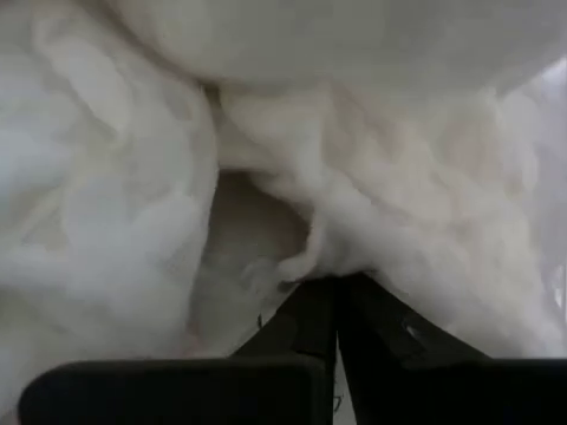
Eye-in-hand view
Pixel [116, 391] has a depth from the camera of 1.4 inches.
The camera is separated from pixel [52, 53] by 4.0 inches.
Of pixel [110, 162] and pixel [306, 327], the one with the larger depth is pixel [110, 162].
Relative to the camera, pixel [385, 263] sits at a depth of 4.2 inches.
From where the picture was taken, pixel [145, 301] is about 3.9 inches away.
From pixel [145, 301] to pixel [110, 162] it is 1.4 inches.
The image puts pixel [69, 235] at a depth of 3.7 inches.
